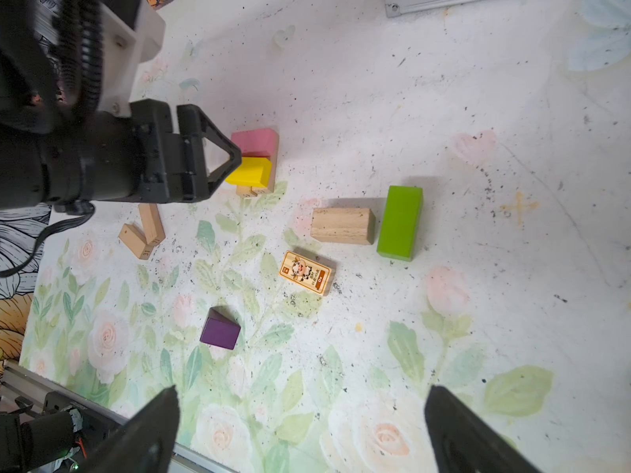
[INFO] relative depth the tower at (251, 167) wrt point (536, 188): 9.0 cm.
[INFO] relative depth the dark purple house-shaped block at (219, 332) wrt the lime-green block at (399, 223): 6.6 cm.
[INFO] relative depth point (168, 243) wrt the small picture block at (304, 272): 11.5 cm.
